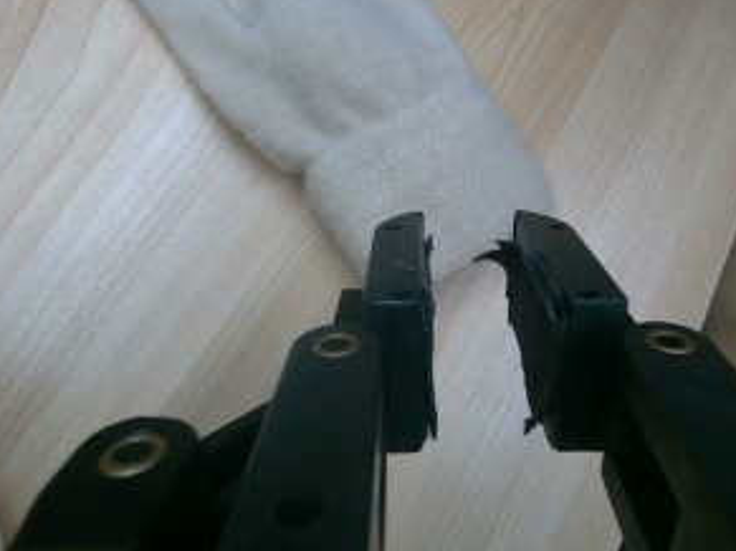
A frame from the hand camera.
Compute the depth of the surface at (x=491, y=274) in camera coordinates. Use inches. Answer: The camera sees the surface at (x=491, y=274) at a depth of 7.5 in.
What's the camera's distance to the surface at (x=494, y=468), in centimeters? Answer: The range from the camera to the surface at (x=494, y=468) is 17.3 cm.
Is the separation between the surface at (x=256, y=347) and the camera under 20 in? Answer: yep
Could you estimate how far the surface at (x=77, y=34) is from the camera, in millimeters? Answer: Measured from the camera, the surface at (x=77, y=34) is 196 mm away.
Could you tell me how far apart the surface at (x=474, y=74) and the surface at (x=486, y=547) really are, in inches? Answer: The surface at (x=486, y=547) lies at a distance from the surface at (x=474, y=74) of about 6.1 in.
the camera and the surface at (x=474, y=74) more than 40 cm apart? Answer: nope
